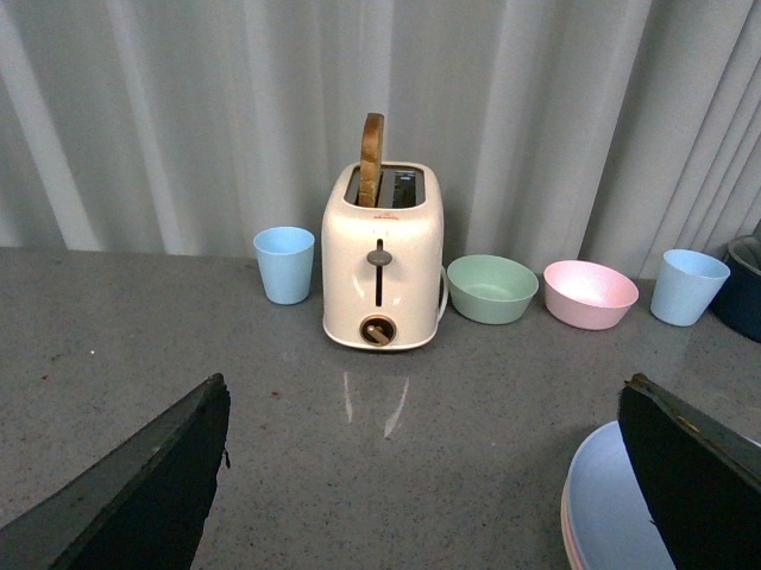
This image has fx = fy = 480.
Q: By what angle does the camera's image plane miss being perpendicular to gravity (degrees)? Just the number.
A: 60
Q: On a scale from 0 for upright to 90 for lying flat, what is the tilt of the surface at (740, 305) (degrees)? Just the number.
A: 3
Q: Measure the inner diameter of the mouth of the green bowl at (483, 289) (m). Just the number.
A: 0.122
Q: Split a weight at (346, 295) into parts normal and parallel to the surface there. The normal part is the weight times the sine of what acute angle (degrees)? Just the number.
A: 3
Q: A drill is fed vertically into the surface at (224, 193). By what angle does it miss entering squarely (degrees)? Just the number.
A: 85
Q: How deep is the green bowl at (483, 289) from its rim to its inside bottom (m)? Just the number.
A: 0.039
